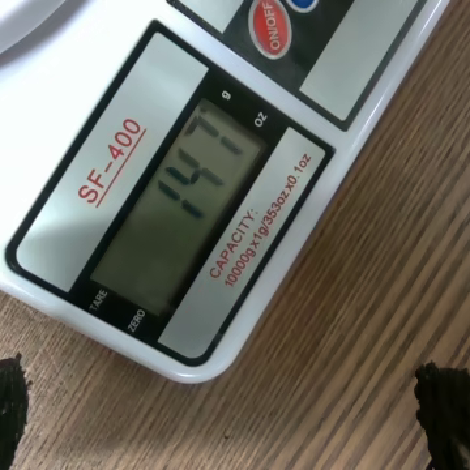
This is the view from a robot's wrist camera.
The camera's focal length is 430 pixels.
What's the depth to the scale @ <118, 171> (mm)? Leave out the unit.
101
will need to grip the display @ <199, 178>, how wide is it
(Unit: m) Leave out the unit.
0.020
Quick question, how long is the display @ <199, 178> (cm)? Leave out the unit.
5.1
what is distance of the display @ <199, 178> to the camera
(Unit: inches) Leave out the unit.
4.1
